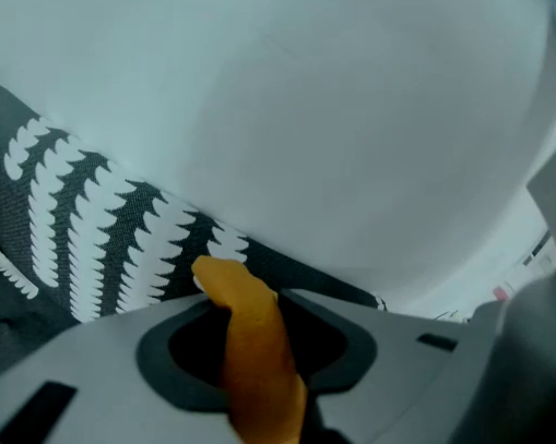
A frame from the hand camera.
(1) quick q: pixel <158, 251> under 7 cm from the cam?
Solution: no
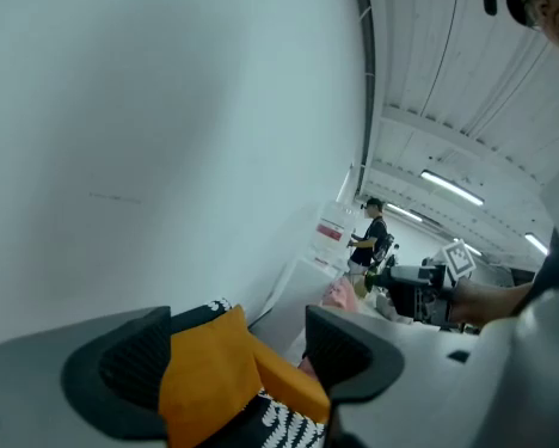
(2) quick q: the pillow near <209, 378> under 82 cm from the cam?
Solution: yes
